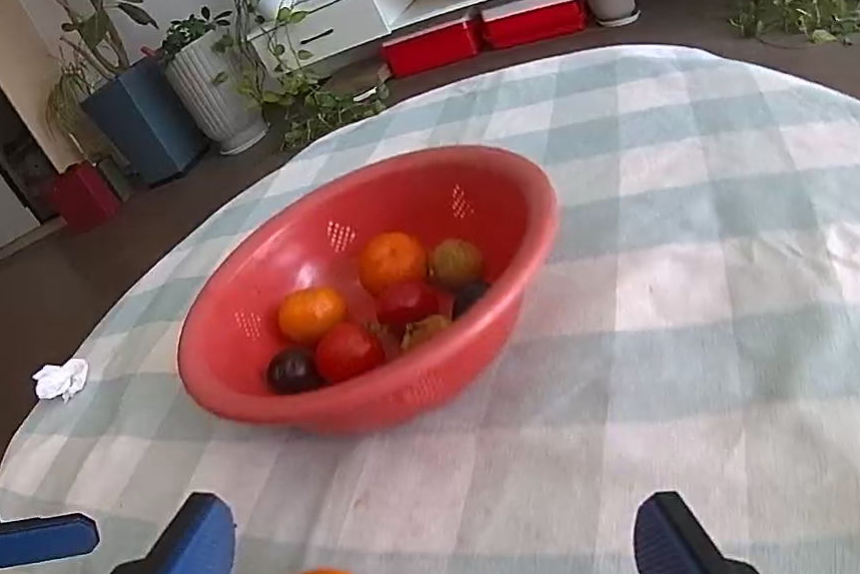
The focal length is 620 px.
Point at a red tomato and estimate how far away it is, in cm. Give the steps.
Location: (348, 349)
Opposite edges: (316, 365), (374, 337)
Size in the image = √((374 - 316)² + (365 - 337)²) = 64 px
Actual size ≈ 3.1 cm
Distance from the camera = focal length · actual size / size in the image = 620 · 3.1 / 64 = 30.0 cm
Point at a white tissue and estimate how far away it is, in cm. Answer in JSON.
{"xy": [59, 381], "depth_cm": 42.0}
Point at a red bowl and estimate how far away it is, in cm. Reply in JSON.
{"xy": [493, 199], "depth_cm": 31.5}
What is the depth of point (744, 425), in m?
0.205
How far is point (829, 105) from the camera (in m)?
0.321
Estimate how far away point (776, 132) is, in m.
0.322
